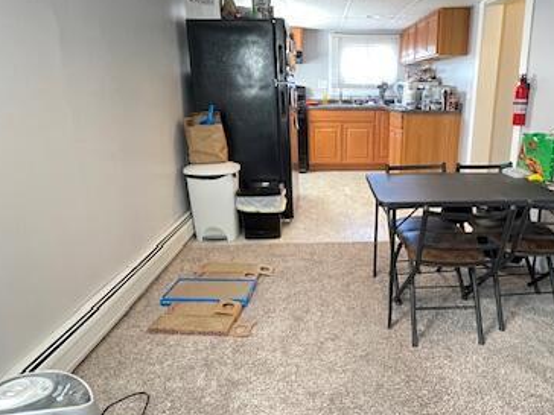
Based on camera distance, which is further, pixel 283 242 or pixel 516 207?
pixel 283 242

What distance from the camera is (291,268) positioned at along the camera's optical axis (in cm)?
285

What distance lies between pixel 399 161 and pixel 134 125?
3190mm

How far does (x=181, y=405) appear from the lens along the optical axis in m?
1.74

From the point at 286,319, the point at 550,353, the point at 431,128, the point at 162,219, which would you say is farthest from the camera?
the point at 431,128

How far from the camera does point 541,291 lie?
2.24m

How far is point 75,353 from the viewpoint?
2031 millimetres

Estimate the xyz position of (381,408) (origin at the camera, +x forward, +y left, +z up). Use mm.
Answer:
(1583, -421, -784)

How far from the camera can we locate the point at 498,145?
3.88 metres

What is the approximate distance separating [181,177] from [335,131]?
263 cm

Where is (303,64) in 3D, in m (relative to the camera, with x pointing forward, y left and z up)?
(6.16, -0.45, 2.21)

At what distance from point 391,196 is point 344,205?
227 cm

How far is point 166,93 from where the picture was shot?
3121mm

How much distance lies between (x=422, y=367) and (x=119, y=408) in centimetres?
125

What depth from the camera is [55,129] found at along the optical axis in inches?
75.2

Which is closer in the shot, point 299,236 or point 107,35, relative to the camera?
point 107,35

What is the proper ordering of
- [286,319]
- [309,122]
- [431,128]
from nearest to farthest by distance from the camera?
1. [286,319]
2. [431,128]
3. [309,122]

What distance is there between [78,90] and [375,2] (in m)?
2.82

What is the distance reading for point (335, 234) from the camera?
3402 mm

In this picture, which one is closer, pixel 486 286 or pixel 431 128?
pixel 486 286

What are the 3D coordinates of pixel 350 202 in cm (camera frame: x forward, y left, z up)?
(423, -81, 5)

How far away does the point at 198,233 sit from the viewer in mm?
3445

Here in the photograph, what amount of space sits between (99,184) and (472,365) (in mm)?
2008
